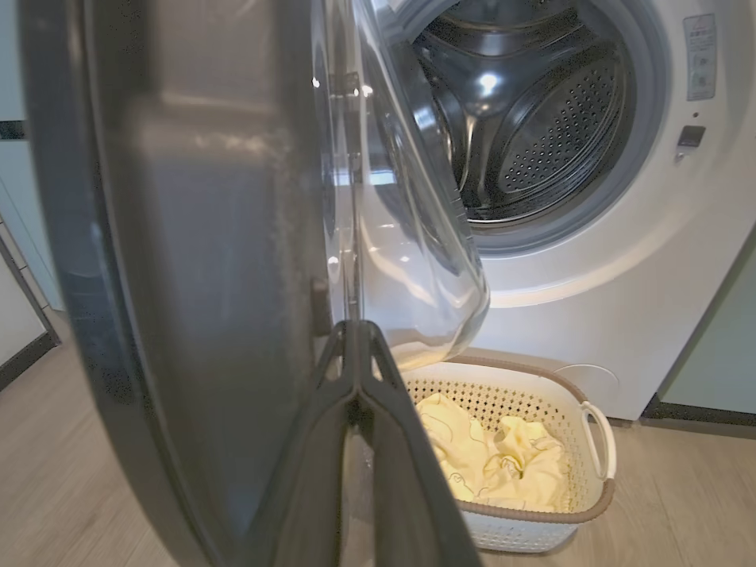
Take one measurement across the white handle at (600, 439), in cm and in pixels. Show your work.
Actual size ≈ 9.3 cm
Opposite edges: (592, 404), (610, 478)
Size in the image = √((610 − 592)² + (478 − 404)²) = 76 px
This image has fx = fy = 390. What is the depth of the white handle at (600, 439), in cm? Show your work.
Distance from the camera = focal length × actual size / size in the image = 390 × 9.3 / 76 = 47.7 cm
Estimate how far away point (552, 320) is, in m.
0.56
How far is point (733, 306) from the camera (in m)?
0.48
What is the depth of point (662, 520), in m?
0.53
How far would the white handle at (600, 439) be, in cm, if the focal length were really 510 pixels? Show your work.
Distance from the camera = focal length × actual size / size in the image = 510 × 9.3 / 76 = 62.4 cm
